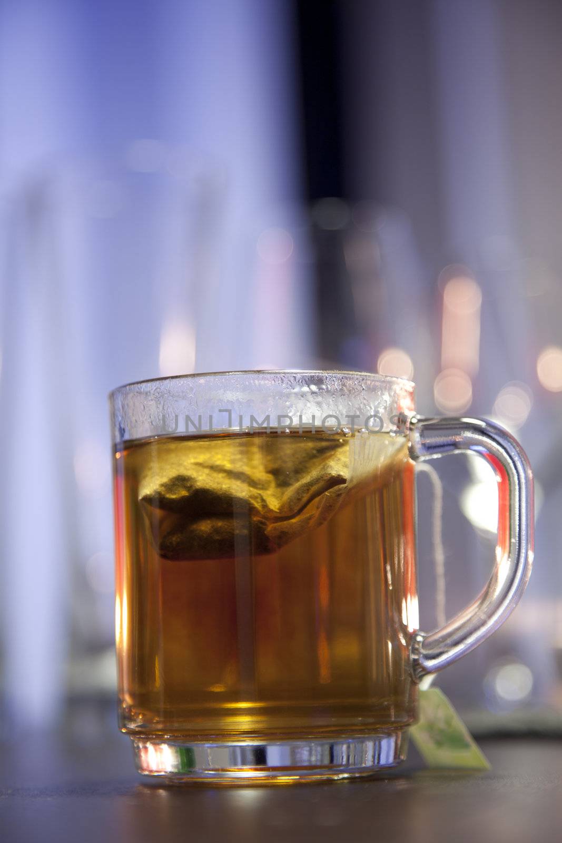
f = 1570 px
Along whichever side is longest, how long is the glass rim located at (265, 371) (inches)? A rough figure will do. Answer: 3 inches
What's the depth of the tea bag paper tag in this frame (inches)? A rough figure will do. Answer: 16 inches
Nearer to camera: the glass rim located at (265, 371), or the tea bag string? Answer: the glass rim
